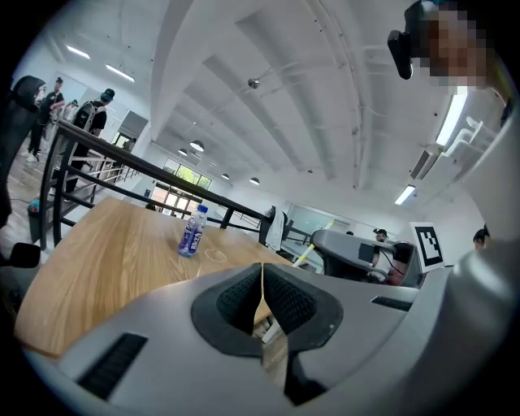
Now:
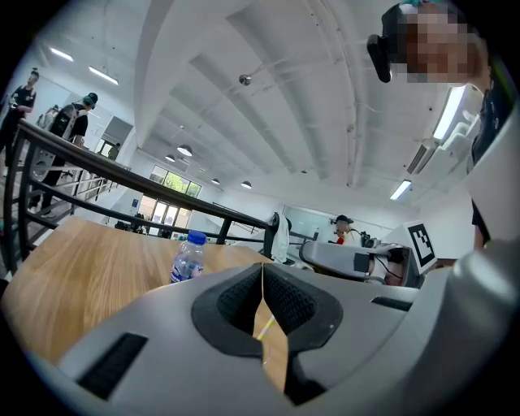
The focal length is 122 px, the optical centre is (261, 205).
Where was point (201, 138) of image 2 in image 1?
[212, 134]
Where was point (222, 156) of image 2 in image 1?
[232, 152]
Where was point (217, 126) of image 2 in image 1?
[228, 123]
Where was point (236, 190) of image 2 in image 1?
[245, 186]
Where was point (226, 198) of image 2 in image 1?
[235, 193]
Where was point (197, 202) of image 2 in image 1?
[207, 193]
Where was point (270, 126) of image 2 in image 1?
[279, 125]
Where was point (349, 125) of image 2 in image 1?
[354, 128]
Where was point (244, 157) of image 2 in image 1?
[254, 154]
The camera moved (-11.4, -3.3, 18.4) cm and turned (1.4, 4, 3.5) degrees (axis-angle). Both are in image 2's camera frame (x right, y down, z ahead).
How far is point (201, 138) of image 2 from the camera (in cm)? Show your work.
In image 1: (212, 134)
Lens distortion: too large to triangulate
Estimated depth ≈ 475.7 cm
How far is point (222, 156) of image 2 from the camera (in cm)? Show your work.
In image 1: (232, 152)
Lens distortion: small
With the camera's turn undone = (232, 152) rotated by (-1.4, -4, -3.5) degrees = (220, 157)
Disparity in x = 220 - 222 = -2 px, too small to triangulate
Estimated depth ≈ 596.3 cm
